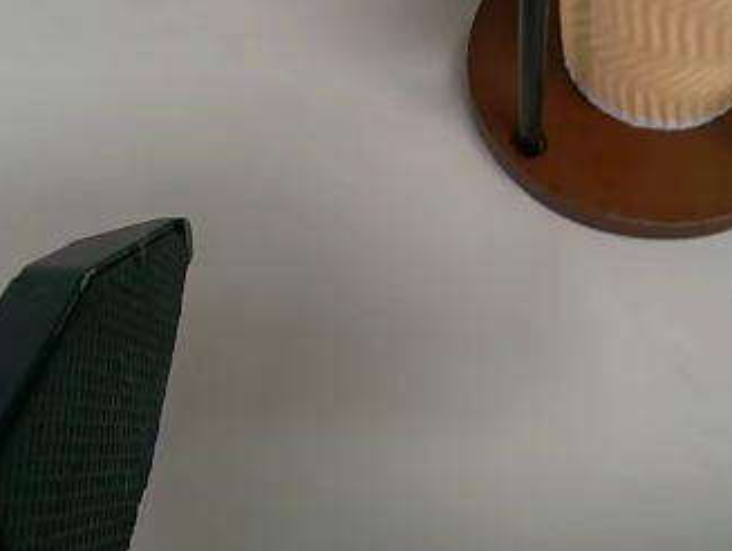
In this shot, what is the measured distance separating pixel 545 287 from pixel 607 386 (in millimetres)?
30

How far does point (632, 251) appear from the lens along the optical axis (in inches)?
9.24

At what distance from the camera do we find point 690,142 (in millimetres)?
228

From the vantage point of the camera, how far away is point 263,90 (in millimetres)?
270

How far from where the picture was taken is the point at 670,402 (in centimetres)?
21.8

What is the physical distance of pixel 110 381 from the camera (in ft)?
0.260

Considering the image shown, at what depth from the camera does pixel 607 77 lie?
0.711ft

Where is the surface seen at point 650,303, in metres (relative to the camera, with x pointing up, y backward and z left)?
(-0.007, -0.229, -0.074)

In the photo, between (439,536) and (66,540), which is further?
(439,536)

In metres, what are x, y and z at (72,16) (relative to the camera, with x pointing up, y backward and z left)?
(0.088, -0.296, 0.100)

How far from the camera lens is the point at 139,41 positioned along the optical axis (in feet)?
0.941

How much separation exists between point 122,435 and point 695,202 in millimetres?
178

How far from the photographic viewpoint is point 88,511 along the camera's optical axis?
7.6cm

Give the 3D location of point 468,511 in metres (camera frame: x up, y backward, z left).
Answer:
(-0.055, -0.213, -0.024)

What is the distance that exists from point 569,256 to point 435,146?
5.0 cm

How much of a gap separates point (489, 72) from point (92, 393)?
0.190 metres

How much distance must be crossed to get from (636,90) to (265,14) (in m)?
0.125

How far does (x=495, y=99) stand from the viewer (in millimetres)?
240

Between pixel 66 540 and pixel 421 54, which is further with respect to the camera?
pixel 421 54
